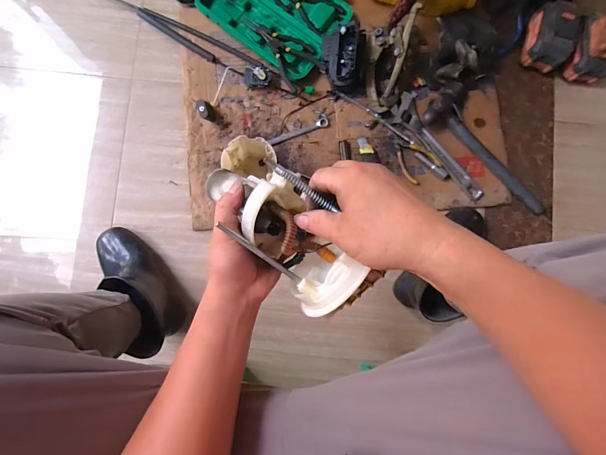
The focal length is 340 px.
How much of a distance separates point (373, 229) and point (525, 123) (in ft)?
2.42

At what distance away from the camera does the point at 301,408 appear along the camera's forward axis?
1.160 feet

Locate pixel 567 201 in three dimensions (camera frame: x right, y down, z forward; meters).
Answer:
(0.576, -0.058, 0.780)

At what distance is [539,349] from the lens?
225mm

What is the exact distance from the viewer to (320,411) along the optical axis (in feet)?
1.15

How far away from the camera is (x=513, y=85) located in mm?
774

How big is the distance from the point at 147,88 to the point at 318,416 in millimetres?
720

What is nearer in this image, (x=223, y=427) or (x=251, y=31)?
(x=223, y=427)

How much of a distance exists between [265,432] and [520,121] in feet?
2.65

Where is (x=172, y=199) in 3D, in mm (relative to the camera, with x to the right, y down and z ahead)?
(-284, -61, 713)

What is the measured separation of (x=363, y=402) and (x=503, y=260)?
205 mm

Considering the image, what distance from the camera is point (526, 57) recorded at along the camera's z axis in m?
0.77

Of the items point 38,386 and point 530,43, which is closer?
point 38,386

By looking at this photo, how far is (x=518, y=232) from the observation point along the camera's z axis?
2.554ft

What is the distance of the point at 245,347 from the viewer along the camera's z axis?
1.105 ft

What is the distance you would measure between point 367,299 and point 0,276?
76.1 centimetres

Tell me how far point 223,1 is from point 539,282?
80.7cm

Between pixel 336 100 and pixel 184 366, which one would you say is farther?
pixel 336 100

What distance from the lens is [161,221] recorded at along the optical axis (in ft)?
2.33

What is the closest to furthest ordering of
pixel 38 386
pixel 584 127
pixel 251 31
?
1. pixel 38 386
2. pixel 251 31
3. pixel 584 127

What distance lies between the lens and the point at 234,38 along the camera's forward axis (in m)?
0.73

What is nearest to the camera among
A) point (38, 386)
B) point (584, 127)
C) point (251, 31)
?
point (38, 386)

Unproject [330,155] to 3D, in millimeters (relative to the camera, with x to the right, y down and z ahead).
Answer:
(58, -157, 740)
